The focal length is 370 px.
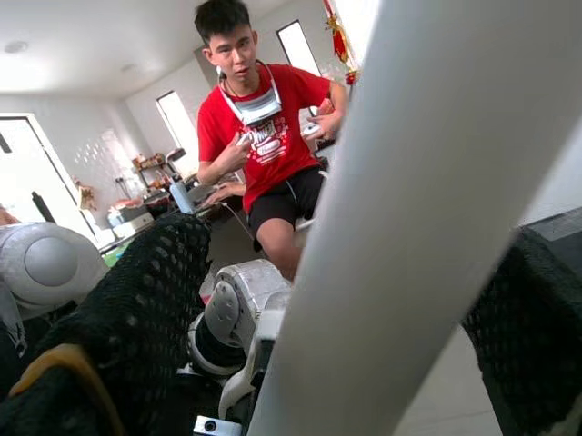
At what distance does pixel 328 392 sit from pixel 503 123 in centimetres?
5.6

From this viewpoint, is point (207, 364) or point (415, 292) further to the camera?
point (207, 364)

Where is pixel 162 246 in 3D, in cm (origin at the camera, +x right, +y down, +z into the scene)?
(-2.6, 0.6, 7.5)

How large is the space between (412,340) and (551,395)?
0.023 m

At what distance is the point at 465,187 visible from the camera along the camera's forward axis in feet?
0.197

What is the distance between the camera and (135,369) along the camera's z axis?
0.199 feet

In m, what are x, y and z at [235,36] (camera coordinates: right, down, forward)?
(-0.169, -0.551, 1.133)

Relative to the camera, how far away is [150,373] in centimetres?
6.4

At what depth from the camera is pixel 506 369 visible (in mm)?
68

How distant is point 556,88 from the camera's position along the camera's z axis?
53 millimetres

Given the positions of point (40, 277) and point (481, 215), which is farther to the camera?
point (40, 277)

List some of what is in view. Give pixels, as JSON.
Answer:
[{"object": "red shirt", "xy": [265, 136]}]

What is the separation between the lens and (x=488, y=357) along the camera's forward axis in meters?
0.073

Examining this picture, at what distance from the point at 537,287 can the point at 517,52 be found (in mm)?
39

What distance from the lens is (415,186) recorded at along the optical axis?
6.2cm

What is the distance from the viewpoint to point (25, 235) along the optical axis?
0.906 ft
